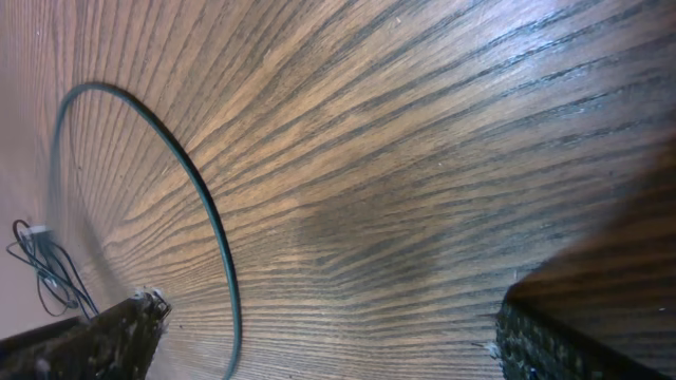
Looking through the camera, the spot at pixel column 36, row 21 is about 23cm away.
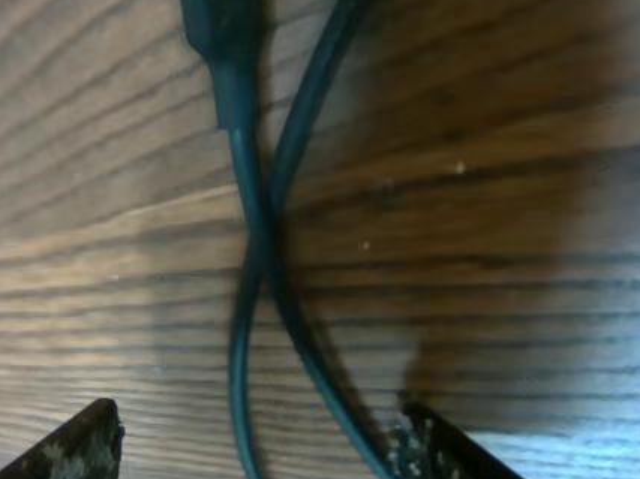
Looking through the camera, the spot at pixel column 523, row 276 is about 8cm away.
